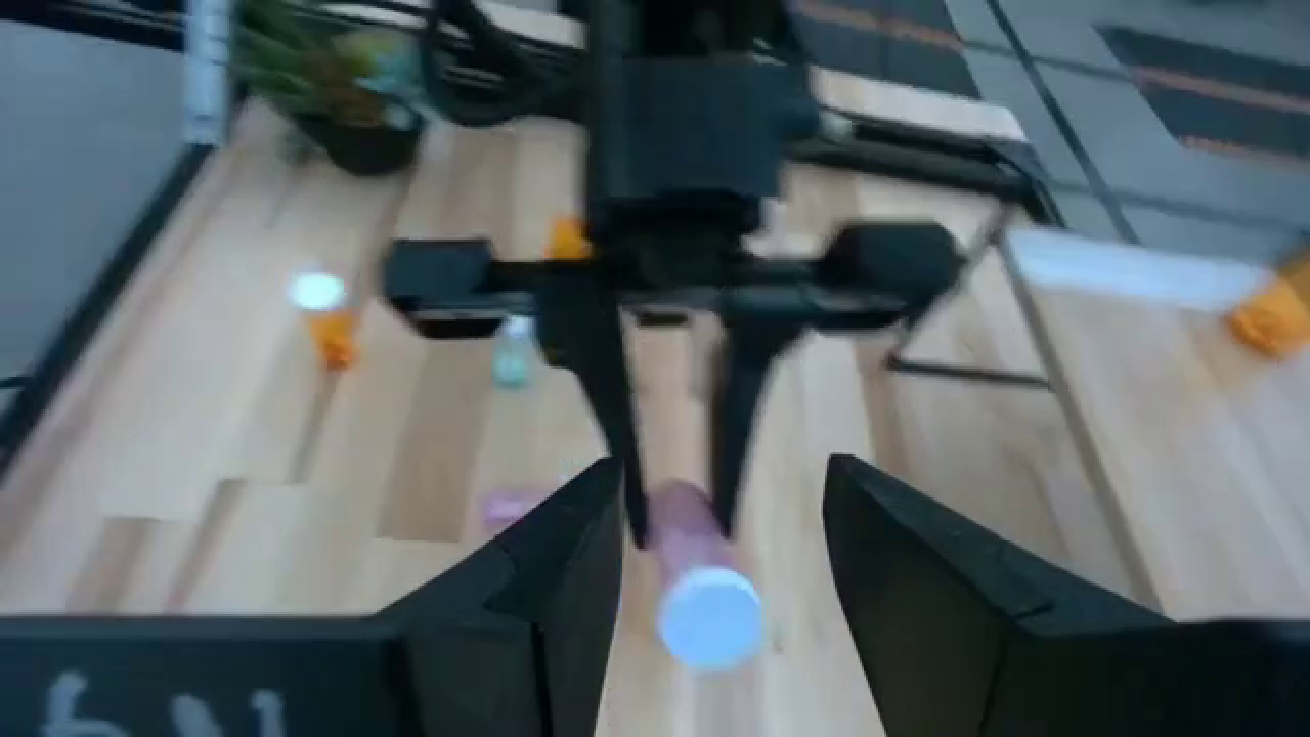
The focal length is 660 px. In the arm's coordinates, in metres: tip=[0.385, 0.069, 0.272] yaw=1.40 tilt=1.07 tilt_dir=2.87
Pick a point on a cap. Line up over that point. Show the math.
Cap: at (711, 617)
Spot straight below the gripper: (658, 630)
Gap right in the picture ≈ 0.013 m
Gap up in the picture ≈ 0.003 m
Picture right, in the arm's axes = (cos(yaw), sin(yaw)) = (cos(1.40), sin(1.40)) = (0.170, 0.985)
Picture up, in the arm's axes = (-sin(yaw), cos(yaw)) = (-0.985, 0.170)
Move = gap right · picture right + gap up · picture up = 0.013 · (0.170, 0.985) + 0.003 · (-0.985, 0.170) = (-0.001, 0.013) m
Target = tip + move = (0.385, 0.069) + (-0.001, 0.013) = (0.384, 0.082) m
Length of the move = √((-0.001)² + 0.013²) = 0.013 m
Lined up to begin with (within 0.02 m)? 0.013 < 0.02, so yes
